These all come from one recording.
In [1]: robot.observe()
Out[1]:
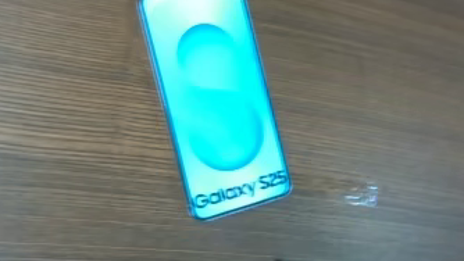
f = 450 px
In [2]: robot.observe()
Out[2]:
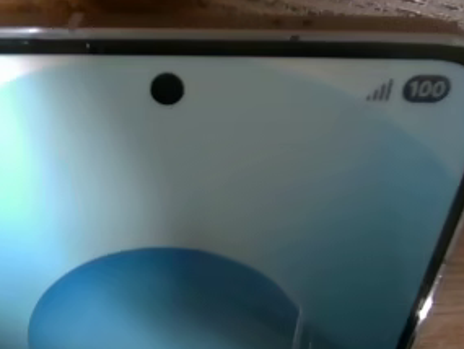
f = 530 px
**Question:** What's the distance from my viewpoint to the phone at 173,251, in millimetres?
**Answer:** 64

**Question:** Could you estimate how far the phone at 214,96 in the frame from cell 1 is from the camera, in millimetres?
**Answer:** 287

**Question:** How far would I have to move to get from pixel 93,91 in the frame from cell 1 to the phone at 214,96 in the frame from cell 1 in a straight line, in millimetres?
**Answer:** 75

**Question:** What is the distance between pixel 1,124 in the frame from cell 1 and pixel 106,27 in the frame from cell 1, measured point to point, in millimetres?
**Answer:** 84

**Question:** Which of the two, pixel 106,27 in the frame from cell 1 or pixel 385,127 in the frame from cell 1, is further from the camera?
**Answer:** pixel 385,127 in the frame from cell 1

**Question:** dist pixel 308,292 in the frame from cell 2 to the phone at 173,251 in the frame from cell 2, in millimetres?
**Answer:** 19

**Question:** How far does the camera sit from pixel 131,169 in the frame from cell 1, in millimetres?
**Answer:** 269

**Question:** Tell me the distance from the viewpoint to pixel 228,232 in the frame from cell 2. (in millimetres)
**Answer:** 64

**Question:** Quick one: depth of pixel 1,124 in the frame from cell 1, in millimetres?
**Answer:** 245

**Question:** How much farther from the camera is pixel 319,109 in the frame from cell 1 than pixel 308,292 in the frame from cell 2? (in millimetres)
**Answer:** 251

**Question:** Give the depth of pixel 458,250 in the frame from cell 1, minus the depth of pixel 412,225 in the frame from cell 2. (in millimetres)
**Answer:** 289

